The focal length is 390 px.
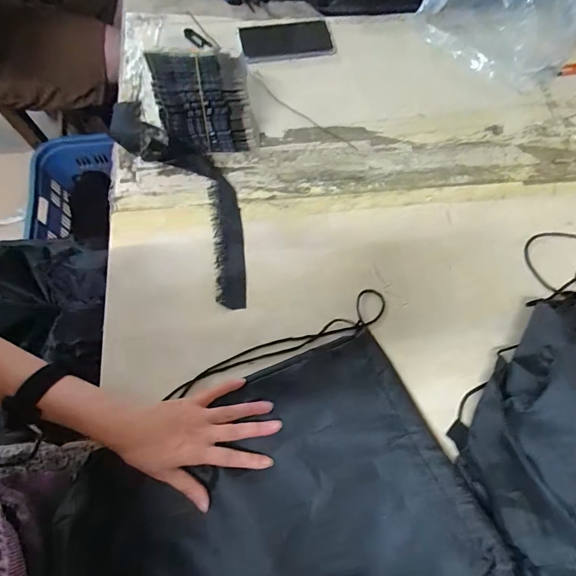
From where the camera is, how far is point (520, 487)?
34.9 centimetres

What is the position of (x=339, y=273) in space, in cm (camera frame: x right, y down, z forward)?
(6.7, -1.6, 50.6)

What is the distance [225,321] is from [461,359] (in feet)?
0.96

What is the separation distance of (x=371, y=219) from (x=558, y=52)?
0.43 m

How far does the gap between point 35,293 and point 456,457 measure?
728 millimetres

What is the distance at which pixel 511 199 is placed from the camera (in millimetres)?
557

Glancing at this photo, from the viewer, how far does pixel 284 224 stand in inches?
21.26

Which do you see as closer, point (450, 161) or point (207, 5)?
point (450, 161)

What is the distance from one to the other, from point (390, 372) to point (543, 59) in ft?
1.90

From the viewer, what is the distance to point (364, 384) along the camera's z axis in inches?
17.36

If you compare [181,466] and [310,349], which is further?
[310,349]

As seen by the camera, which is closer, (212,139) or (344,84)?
(212,139)

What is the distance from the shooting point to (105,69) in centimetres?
111.5

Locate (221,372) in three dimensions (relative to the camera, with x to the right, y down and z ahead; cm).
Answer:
(-7.8, 10.1, 45.8)

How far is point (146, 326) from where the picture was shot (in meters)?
0.48

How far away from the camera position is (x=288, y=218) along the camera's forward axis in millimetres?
546

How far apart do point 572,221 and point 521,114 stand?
193mm

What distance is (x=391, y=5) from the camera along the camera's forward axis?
70.3 centimetres

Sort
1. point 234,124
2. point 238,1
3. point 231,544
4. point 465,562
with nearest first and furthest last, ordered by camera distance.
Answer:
point 465,562 → point 231,544 → point 234,124 → point 238,1

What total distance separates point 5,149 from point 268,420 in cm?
160.6

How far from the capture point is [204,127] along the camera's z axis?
0.57 metres

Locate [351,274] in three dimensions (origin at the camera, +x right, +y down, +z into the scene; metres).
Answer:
(0.083, -0.016, 0.506)

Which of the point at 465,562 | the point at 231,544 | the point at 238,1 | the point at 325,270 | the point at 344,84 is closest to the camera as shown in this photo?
the point at 465,562
